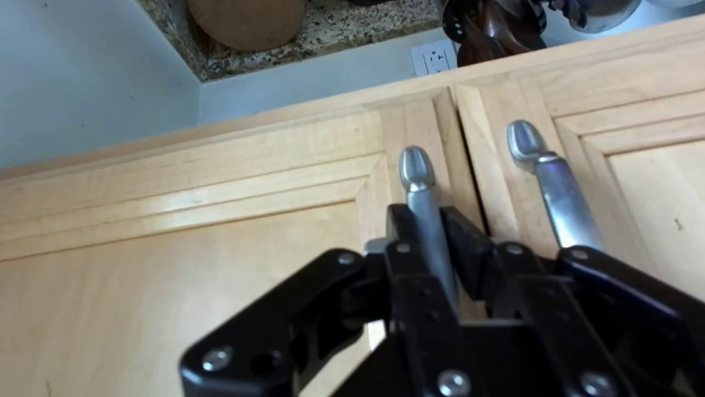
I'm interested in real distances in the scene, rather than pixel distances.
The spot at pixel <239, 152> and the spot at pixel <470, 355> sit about 18 cm from each other.
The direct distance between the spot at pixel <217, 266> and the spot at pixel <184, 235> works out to 3 cm.
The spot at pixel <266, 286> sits 19 cm from the camera.
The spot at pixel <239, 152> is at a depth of 22 cm.
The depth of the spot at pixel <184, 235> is 21 cm.
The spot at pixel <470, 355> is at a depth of 8 cm.
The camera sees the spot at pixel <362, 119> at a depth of 21 cm.
